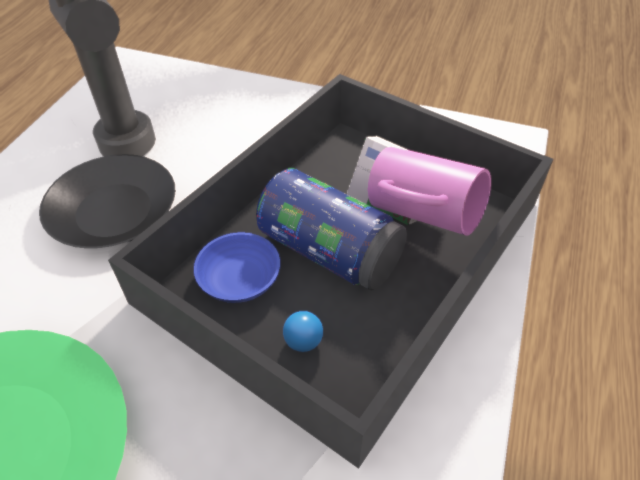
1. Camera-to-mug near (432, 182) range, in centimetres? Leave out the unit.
56.1
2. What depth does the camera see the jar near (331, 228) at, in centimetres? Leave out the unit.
57.9
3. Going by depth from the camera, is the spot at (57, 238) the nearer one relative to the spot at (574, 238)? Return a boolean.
True
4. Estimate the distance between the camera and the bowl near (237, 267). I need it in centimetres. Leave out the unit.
63.6
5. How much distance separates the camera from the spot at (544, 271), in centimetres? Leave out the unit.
165.7
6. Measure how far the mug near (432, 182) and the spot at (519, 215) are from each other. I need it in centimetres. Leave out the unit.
13.0
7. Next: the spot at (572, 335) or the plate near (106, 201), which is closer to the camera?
plate near (106, 201)
